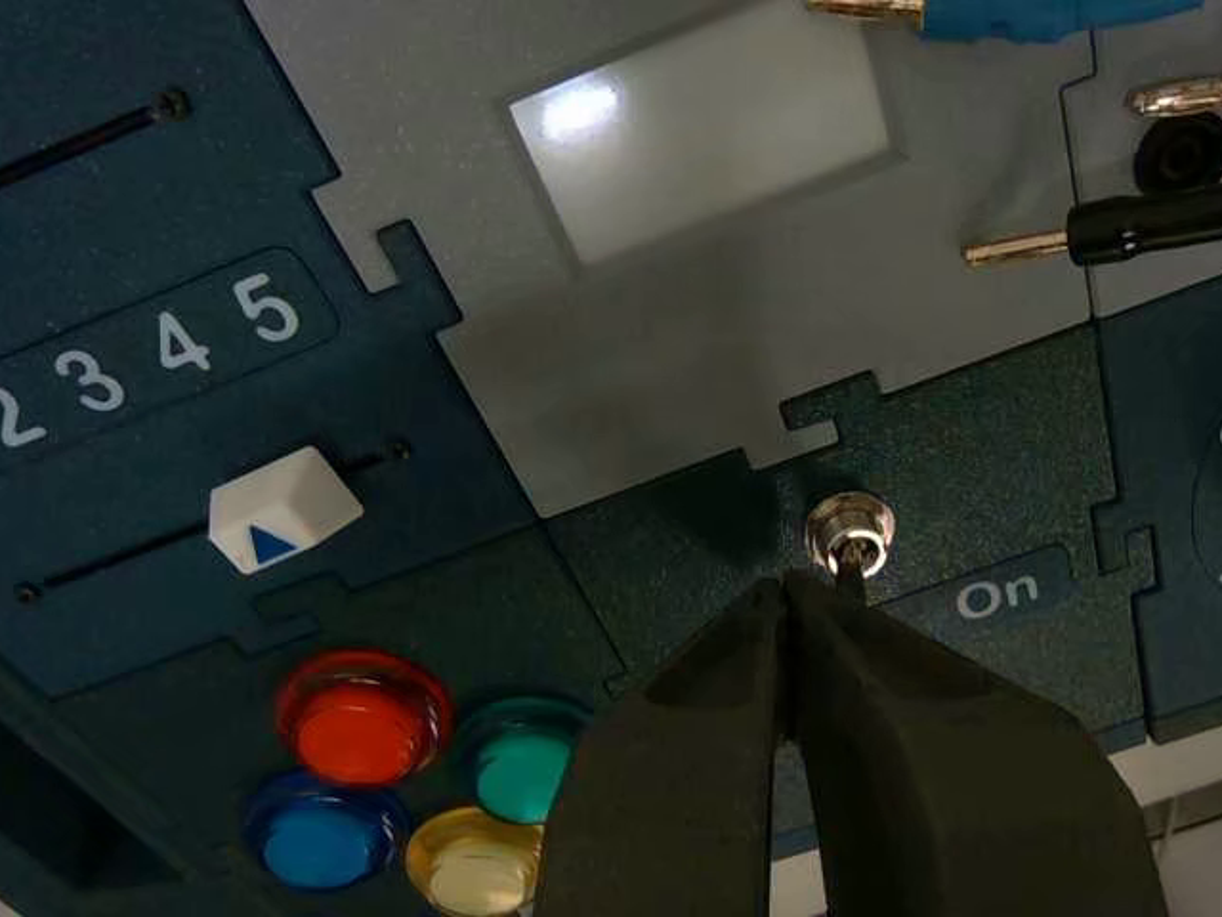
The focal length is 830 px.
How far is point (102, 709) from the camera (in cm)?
15.4
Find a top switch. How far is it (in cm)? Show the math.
Position in the image: (283, 507)
Edge pixels: (261, 469), (299, 552)
Apparent span = √((299 − 261)² + (552 − 469)²) = 91 px
Actual span ≈ 1.4 cm
Depth = focal length × actual span ÷ apparent span = 830 × 1.4 ÷ 91 = 12.8 cm
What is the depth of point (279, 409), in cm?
12.9
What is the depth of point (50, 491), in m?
0.13
